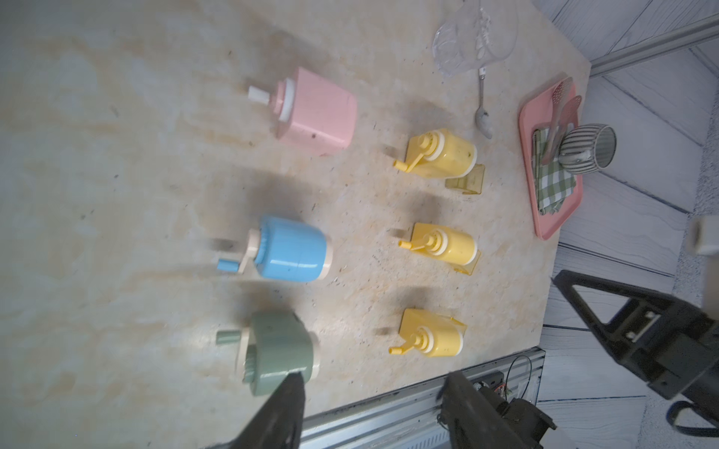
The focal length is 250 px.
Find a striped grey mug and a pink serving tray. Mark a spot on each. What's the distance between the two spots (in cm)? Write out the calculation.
Striped grey mug: pixel (588, 147), depth ≈ 52.6 cm
Pink serving tray: pixel (552, 228), depth ≈ 62.8 cm
Offset across the image ≈ 15.6 cm
Depth offset = 62.8 − 52.6 = 10.2 cm
Distance = √(offset across the image² + depth offset²) = √(15.6² + 10.2²) = 18.6 cm
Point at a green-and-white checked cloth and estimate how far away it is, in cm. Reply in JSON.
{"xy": [552, 182], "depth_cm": 59.2}
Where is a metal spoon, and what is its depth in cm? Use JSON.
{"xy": [482, 112], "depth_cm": 45.2}
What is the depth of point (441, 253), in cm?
35.1
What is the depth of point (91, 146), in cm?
21.7
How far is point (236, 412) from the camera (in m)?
0.310
